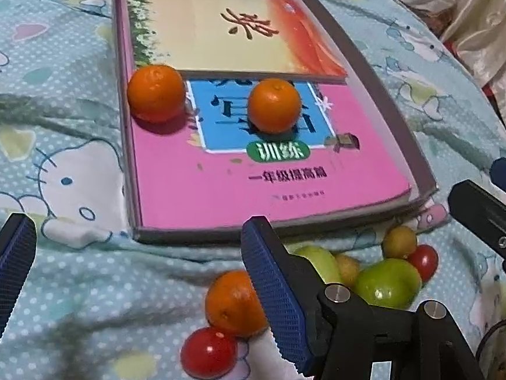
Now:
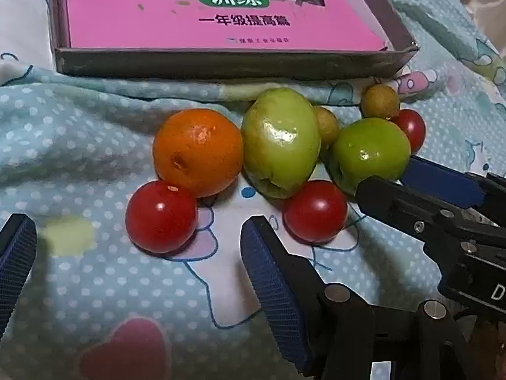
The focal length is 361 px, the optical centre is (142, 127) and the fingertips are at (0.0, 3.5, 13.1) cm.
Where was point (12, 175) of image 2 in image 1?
[97, 325]
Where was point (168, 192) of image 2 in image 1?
[216, 338]
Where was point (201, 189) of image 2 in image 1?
[240, 333]
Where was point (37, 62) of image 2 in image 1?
[113, 222]
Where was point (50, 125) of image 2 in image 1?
[130, 290]
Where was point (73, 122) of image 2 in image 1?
[146, 285]
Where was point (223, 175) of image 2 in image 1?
[259, 322]
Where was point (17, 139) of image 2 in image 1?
[101, 297]
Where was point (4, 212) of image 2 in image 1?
[89, 349]
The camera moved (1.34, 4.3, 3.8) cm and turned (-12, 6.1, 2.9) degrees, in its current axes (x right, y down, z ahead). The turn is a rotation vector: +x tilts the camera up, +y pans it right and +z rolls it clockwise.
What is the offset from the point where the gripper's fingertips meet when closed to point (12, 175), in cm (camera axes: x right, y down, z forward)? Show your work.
Match in image 1: (97, 325)
Lens distortion: too large to triangulate
Depth ≈ 12.3 cm
Right of the camera ≈ -4.7 cm
Down from the camera ≈ 1.7 cm
From the fingertips = (right, down, depth) - fingertips = (-4.7, 1.7, 12.3) - (0.0, 3.5, 13.1) = (-4.7, -1.8, -0.8) cm
Would the fingertips close on that exact spot? no
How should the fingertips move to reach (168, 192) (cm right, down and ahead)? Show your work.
Match in image 1: (216, 338)
Lens distortion: too large to triangulate
Depth ≈ 13.5 cm
Right of the camera = (x - centre x) · depth / focal length = (168 - 142) · 13.5 / 361 = 1.0 cm
Down from the camera = (y - centre y) · depth / focal length = (192 - 127) · 13.5 / 361 = 2.4 cm
From the fingertips = (right, down, depth) - fingertips = (1.0, 2.4, 13.5) - (0.0, 3.5, 13.1) = (1.0, -1.1, 0.4) cm
Would the fingertips close on that exact spot? maybe
